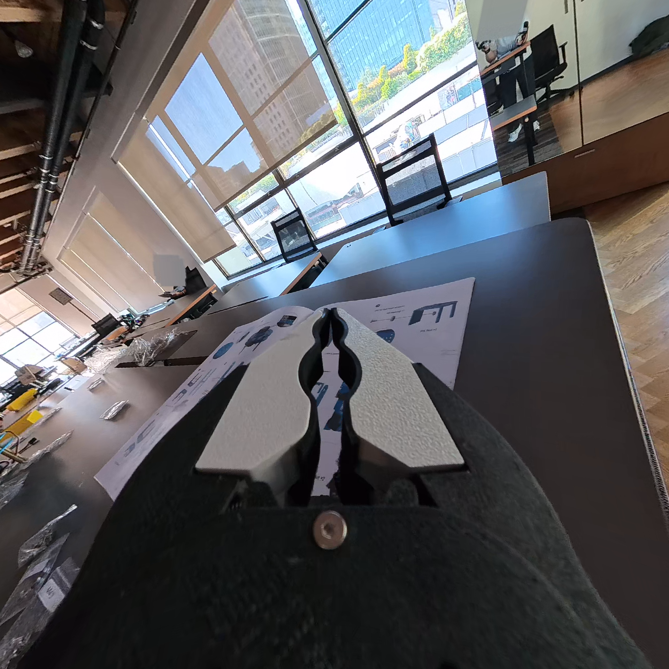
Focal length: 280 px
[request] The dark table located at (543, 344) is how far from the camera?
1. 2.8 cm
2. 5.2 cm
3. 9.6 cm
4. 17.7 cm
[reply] 4. 17.7 cm
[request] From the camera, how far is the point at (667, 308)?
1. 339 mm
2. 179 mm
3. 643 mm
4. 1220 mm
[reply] 4. 1220 mm
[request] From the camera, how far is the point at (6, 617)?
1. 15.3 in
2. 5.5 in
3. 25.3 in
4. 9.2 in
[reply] 4. 9.2 in
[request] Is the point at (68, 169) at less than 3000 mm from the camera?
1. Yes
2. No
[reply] 2. No
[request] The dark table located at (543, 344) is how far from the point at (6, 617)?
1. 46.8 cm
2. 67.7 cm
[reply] 1. 46.8 cm
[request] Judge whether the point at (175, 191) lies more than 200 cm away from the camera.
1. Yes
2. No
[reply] 1. Yes
